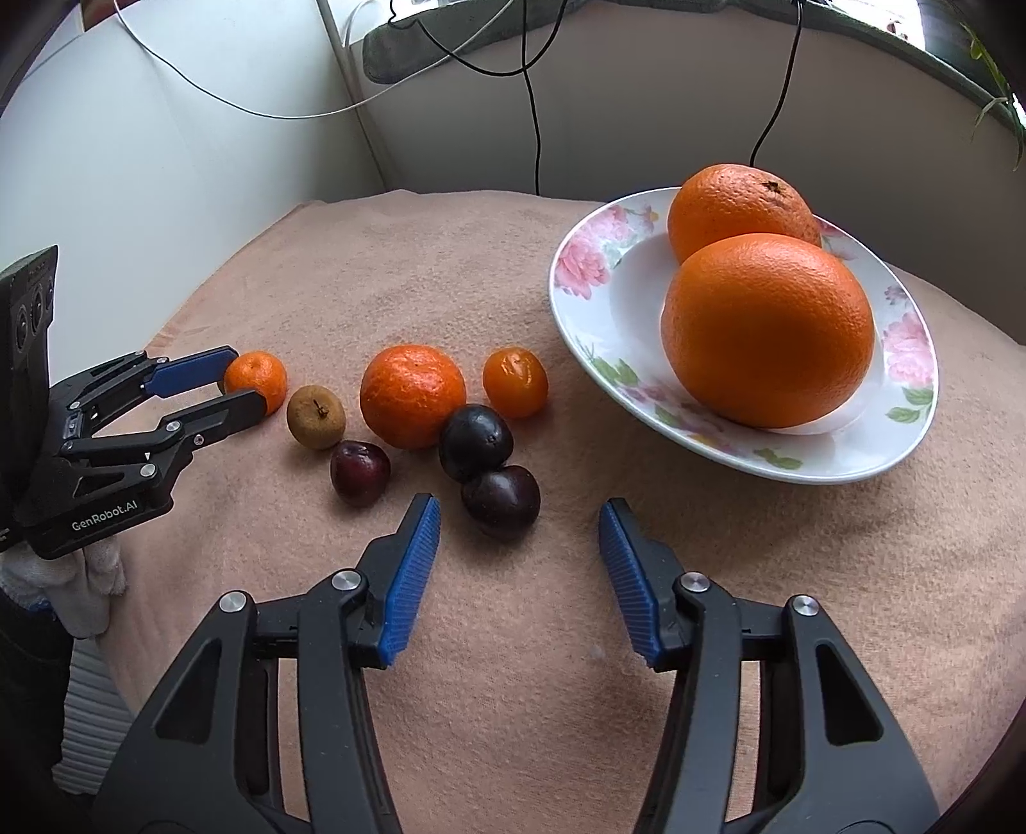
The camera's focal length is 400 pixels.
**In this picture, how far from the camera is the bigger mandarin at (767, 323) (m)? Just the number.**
0.09

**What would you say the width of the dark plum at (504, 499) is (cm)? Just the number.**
2

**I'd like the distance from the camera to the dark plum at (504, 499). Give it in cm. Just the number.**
11

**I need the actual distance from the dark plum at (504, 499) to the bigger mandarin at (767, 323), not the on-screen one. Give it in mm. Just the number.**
90

